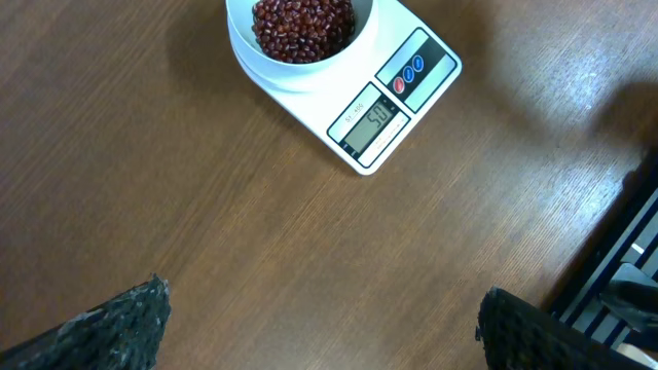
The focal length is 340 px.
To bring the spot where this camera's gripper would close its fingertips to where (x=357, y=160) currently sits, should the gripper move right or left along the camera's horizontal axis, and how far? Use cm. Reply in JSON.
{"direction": "right", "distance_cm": 2.8}

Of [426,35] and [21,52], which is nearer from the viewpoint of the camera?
[426,35]

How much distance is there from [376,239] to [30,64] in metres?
0.41

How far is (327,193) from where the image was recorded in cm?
34.5

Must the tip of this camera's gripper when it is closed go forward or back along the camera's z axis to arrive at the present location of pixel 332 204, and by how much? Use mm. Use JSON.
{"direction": "forward", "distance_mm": 249}

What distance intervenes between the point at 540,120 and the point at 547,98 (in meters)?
0.03

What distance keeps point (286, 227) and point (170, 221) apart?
0.12 meters

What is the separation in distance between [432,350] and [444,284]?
6.9 cm

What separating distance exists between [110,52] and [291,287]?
315 millimetres

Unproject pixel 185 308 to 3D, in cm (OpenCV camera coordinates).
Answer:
(-14.8, 12.7, 34.1)

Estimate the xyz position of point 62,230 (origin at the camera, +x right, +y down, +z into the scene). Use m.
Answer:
(-0.281, 0.047, 0.347)

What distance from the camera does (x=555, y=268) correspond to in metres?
0.34

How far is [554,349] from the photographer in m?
0.07

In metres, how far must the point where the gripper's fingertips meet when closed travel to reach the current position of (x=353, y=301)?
0.26

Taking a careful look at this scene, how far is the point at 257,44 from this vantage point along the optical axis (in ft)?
1.00

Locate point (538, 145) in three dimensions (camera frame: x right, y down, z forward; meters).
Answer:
(0.217, -0.042, 0.345)

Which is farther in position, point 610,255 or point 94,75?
point 94,75

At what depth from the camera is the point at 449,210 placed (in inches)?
13.50

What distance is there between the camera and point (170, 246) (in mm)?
345

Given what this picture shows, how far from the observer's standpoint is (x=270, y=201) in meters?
0.34

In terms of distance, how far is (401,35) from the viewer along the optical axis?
0.33 meters

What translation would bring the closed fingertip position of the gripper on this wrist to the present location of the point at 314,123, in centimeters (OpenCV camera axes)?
(-1.4, -9.4, 23.0)

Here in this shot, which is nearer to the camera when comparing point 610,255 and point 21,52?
point 610,255

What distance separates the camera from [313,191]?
345 millimetres

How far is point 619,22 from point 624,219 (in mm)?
207
